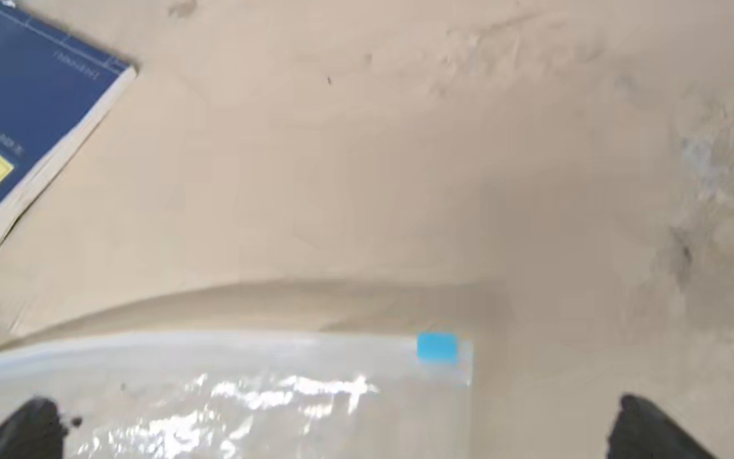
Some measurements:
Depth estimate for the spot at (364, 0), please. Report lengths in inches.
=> 12.7 in
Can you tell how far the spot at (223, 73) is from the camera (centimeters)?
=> 32.9 cm
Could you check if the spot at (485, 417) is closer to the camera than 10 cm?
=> no
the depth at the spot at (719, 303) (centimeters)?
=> 22.6 cm
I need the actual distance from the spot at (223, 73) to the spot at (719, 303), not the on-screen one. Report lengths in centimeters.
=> 26.6 cm
